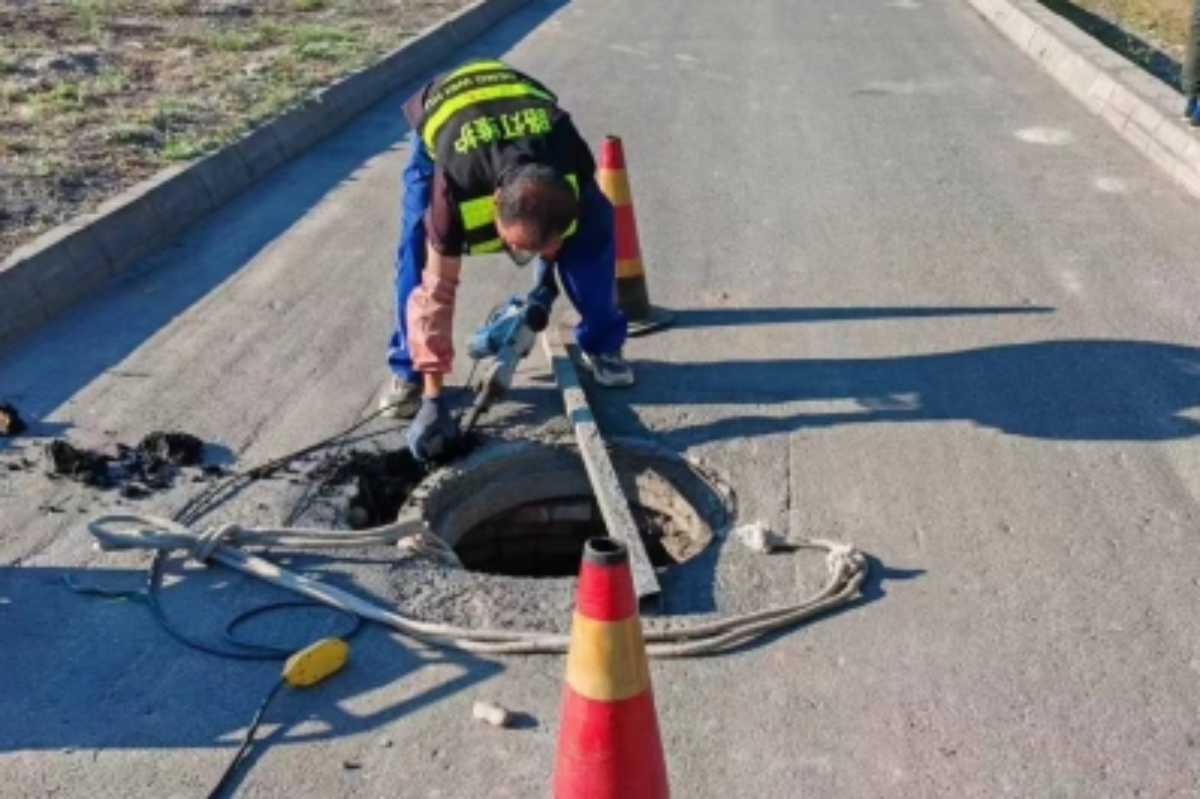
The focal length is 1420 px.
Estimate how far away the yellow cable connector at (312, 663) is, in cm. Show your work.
Edge pixels: (282, 680), (349, 646)
Actual size ≈ 19.6 cm
Apparent size = sqrt((349 - 282)^2 + (680 - 646)^2) = 75 px
Depth = focal length * actual size / apparent size = 1420 * 19.6 / 75 = 371.1 cm
